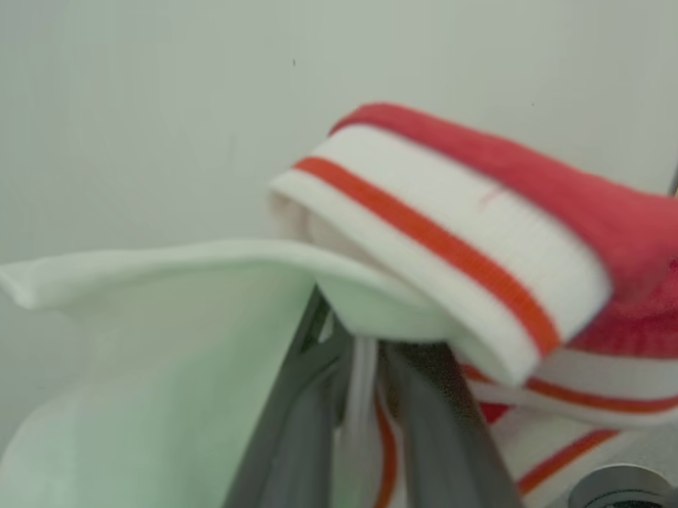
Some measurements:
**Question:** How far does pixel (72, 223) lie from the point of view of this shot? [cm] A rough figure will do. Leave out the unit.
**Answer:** 58

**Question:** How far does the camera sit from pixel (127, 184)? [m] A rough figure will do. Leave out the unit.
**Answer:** 0.60

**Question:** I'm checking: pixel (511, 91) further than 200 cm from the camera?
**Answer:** Nope.

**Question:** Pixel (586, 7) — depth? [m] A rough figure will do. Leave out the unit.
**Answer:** 0.95

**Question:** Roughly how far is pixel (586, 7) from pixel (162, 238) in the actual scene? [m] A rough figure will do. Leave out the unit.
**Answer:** 0.91

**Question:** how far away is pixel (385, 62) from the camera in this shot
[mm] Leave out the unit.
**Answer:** 738

